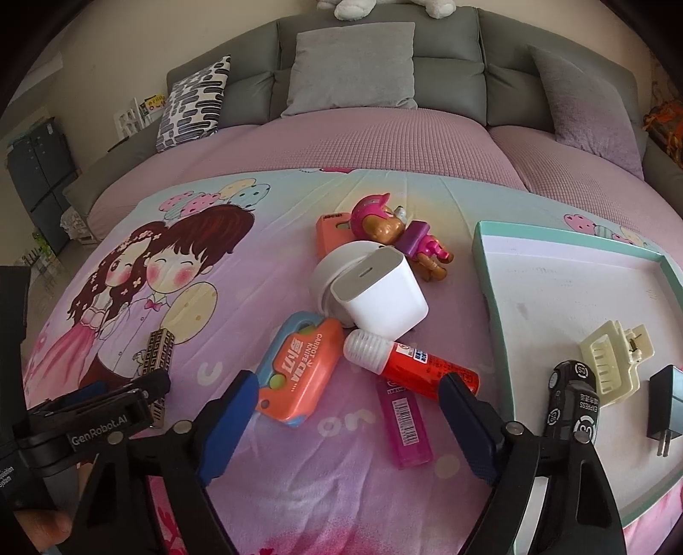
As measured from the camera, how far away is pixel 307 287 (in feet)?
0.651

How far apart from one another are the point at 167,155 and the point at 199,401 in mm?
1045

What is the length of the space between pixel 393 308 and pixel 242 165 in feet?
1.469

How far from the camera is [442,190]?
0.861 feet

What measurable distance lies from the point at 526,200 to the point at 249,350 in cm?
33.3

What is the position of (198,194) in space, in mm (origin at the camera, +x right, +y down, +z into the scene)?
(-234, -170, 343)

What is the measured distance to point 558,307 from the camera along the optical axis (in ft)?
0.501

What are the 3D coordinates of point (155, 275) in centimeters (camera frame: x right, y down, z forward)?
(-21.2, -2.9, 23.4)

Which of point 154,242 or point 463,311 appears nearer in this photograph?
point 463,311

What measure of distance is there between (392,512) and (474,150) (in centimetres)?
49.7

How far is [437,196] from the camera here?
255mm

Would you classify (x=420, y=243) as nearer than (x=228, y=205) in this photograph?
Yes

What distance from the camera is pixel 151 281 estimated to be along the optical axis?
0.755 ft

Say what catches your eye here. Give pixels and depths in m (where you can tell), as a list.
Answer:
- white charger [379, 294]: 0.131 m
- pink toy pup [384, 222]: 0.170 m
- red glue bottle [418, 363]: 0.125 m
- black toy car [572, 401]
- teal-rimmed tray [482, 238]
- pink case [404, 419]: 0.126 m

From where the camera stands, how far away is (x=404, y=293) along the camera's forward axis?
0.136 m

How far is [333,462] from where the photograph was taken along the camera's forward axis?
122 millimetres

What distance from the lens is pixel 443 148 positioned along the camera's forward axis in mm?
368

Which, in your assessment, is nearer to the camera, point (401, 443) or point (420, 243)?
point (401, 443)
